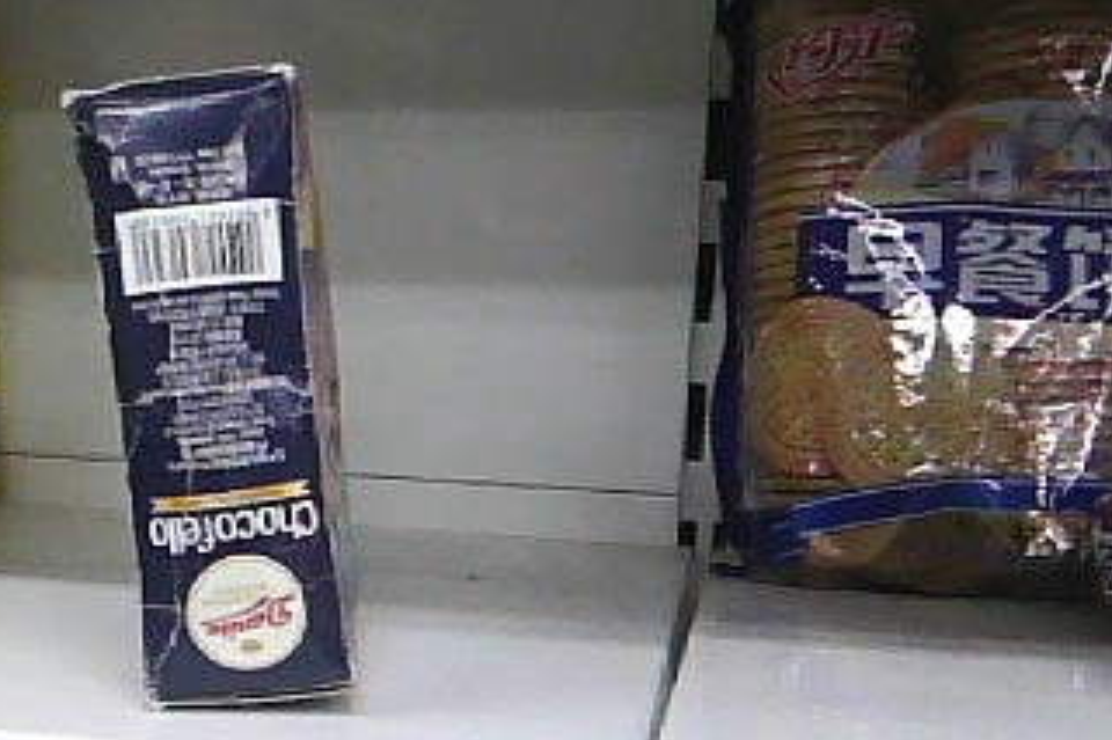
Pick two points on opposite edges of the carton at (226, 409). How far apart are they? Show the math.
Real size ~ 12.0 cm
Edges: (180, 77), (267, 703)
Size in pixels = sqrt((267 - 180)**2 + (703 - 77)**2) = 632 px
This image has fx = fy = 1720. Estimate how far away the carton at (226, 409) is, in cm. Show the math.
Distance = focal length * real size / size in pixels = 1720 * 12.0 / 632 = 32.7 cm
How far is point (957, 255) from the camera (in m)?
0.492
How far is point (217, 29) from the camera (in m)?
0.630
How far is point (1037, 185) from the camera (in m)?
0.491
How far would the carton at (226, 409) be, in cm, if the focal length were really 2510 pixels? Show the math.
Distance = focal length * real size / size in pixels = 2510 * 12.0 / 632 = 47.7 cm
